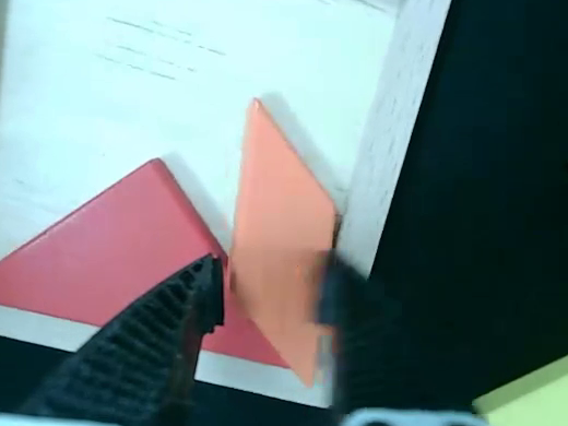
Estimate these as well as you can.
(1) Please tell me the depth of the tray wall near (404,115) as seen from the camera.
Solution: about 5.3 inches
(2) Find the depth of the red triangle near (98,250).
Solution: about 5.5 inches
(3) The point at (272,416) closer than 4 inches to the lens?
Solution: no
(4) please estimate depth for the orange parallelogram near (280,239)
Solution: about 5.4 inches
(5) Distance of the point at (67,81) from the lens?
Solution: about 5.3 inches
(6) Please determine whether the point at (374,363) is closer to the camera than the yellow triangle near (556,409).
Solution: yes
(7) I want to know how far the point at (564,286) is from the red triangle near (98,250).
Solution: about 5.3 inches
